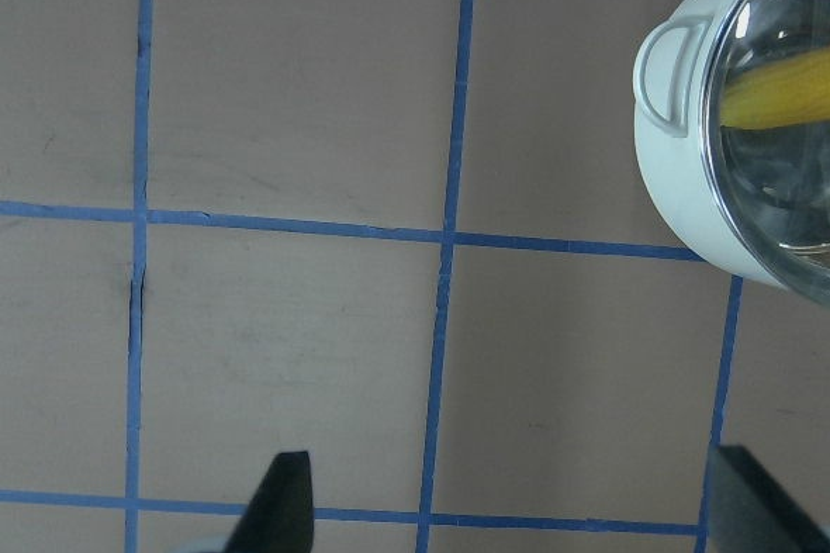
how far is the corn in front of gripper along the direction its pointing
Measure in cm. 28.3 cm.
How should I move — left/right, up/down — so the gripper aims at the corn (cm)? 23.4 cm to the right, 12.5 cm up.
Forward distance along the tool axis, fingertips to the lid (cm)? 33.3 cm.
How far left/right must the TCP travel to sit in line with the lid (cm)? 24.7 cm to the right.
